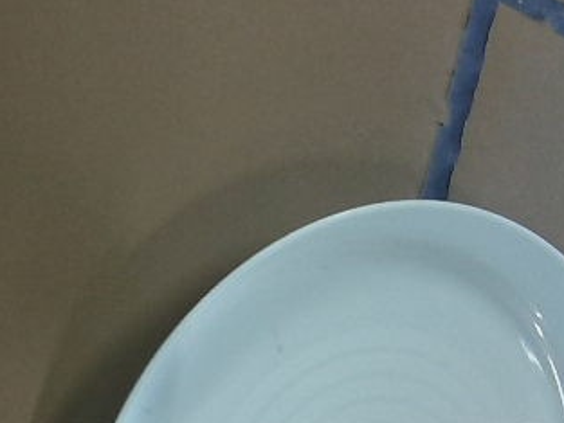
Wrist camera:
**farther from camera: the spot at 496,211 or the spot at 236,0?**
the spot at 496,211

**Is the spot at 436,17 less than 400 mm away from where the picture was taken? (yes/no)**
yes

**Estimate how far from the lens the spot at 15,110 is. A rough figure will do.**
192 mm

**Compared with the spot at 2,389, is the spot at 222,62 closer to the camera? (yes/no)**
no

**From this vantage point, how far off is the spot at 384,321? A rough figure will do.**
240 mm

